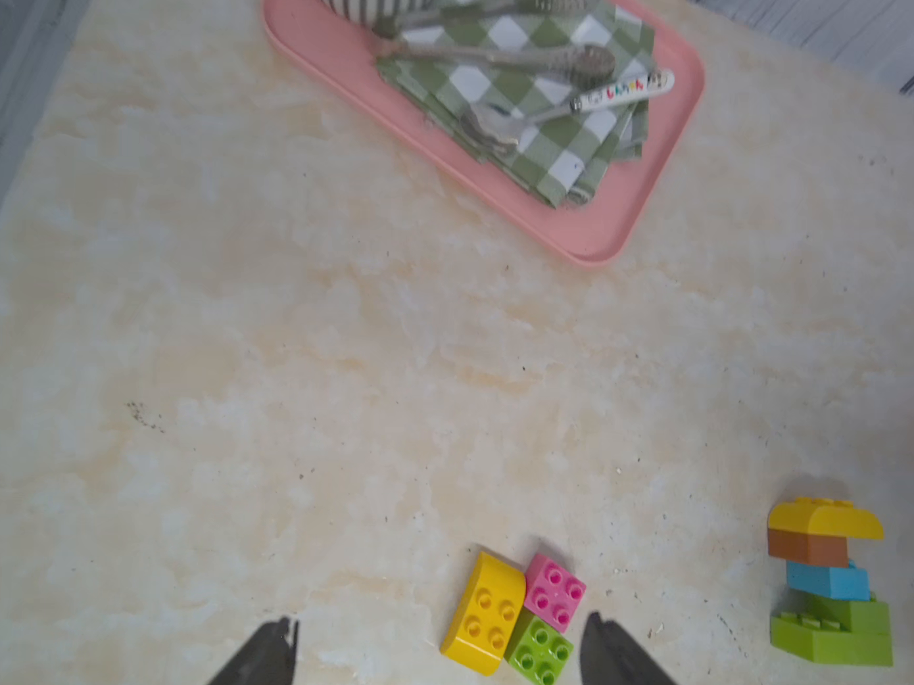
Prompt: would 7 cm of forward travel leave the gripper short of the yellow brick at pixel (488,609)
A) No
B) Yes
Response: B)

Prompt: Which way should I jog the tool to line it up with the yellow brick at pixel (488,609), left or right?
A) left
B) right
Response: B)

Prompt: Is the fingertip distance to the pink brick at pixel (554,590) shorter than 50 cm?
A) No
B) Yes
Response: B)

